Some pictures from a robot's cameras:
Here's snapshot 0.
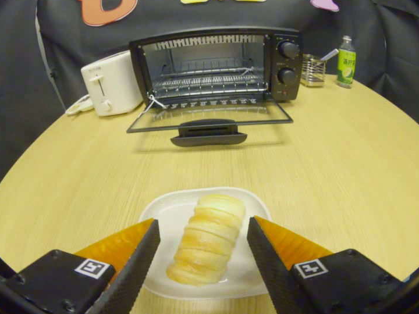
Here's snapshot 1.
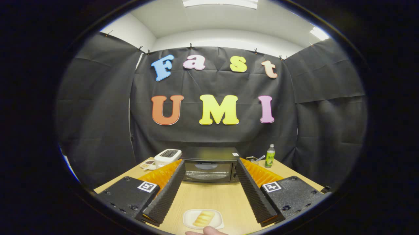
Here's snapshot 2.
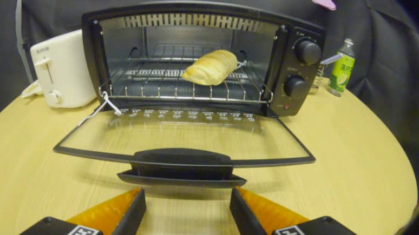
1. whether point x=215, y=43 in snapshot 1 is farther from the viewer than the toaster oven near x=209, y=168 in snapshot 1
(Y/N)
Y
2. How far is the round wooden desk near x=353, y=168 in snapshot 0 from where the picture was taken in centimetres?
21.2
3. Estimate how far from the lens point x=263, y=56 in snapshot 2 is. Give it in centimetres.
25.0
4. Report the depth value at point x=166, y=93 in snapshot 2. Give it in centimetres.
25.5
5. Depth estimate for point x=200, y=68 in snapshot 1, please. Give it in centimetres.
97.8
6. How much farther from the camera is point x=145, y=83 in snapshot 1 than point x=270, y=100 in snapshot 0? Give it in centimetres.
55.7
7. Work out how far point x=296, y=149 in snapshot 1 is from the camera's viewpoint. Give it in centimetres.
85.0
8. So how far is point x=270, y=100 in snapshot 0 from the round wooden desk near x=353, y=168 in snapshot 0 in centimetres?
20.7
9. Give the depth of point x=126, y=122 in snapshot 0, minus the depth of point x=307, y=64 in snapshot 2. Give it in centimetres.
17.7
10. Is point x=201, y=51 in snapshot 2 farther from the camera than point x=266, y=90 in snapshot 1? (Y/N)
N
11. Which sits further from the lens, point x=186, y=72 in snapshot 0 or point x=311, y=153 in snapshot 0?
point x=186, y=72 in snapshot 0
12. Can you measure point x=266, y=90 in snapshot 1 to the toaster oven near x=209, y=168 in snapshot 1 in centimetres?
98.2
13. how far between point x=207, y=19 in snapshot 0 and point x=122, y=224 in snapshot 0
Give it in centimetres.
75.4
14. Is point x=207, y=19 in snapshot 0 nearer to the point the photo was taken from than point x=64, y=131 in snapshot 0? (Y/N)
N
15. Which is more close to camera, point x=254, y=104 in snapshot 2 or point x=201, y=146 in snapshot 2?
point x=201, y=146 in snapshot 2
